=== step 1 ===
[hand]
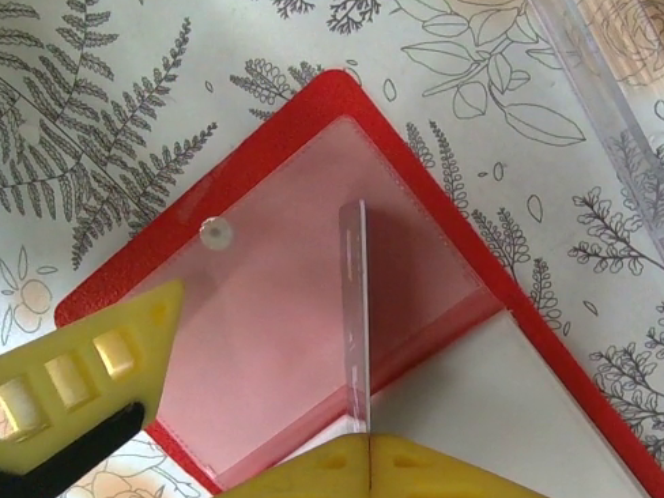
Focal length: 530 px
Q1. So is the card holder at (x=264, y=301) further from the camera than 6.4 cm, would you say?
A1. yes

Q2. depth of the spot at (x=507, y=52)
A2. Its depth is about 12.9 cm.

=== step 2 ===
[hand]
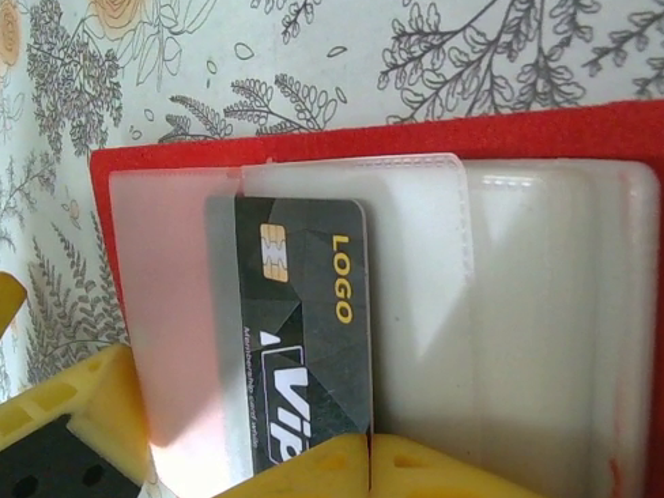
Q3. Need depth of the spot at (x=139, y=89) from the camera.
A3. Approximately 15.6 cm.

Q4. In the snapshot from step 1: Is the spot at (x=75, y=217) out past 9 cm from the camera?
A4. yes

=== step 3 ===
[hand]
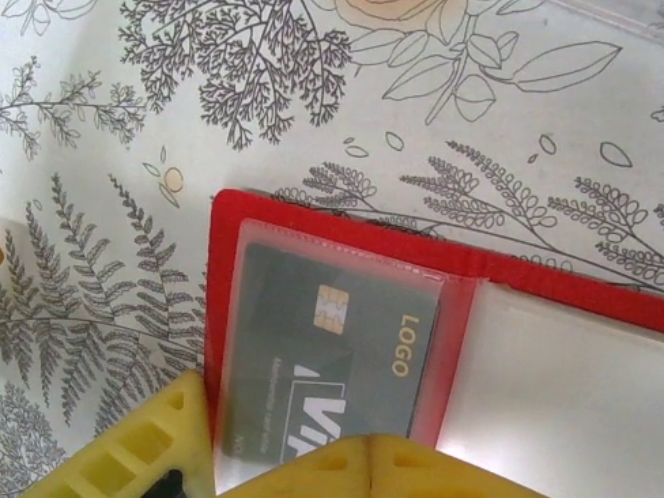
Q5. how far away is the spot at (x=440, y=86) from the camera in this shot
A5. Looks like 11.8 cm.

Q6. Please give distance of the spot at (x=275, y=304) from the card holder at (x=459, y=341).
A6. Just about 4.8 cm.

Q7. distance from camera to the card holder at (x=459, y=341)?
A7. 11.7 cm.

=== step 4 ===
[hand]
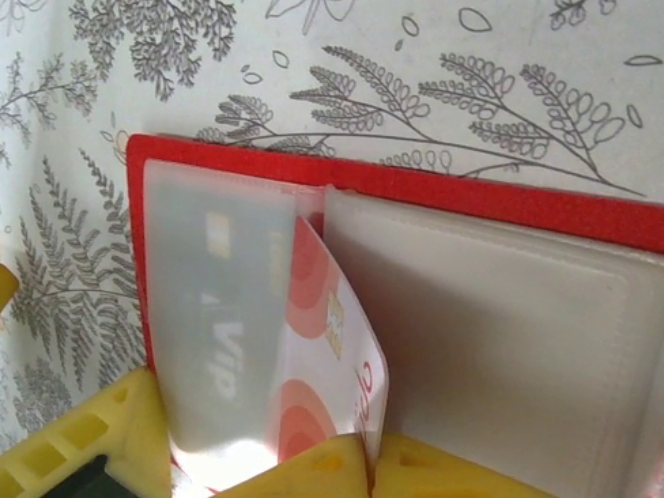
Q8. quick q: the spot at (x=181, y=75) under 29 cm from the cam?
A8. yes

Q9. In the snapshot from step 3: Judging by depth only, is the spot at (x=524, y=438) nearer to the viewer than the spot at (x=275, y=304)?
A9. yes

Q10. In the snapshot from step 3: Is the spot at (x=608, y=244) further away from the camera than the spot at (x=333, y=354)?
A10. no

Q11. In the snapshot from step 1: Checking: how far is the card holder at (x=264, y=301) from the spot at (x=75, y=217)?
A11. I get 6.2 cm.

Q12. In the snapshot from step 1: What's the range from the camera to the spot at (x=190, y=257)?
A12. I'd estimate 14.9 cm.

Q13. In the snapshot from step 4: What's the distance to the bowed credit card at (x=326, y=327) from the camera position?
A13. 11.2 cm, roughly.

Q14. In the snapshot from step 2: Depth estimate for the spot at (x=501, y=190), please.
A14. That's 7.0 cm.

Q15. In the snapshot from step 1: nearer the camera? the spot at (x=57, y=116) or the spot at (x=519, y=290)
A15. The spot at (x=519, y=290) is closer to the camera.

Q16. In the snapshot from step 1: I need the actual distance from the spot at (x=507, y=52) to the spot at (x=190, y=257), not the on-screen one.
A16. Looks like 9.9 cm.

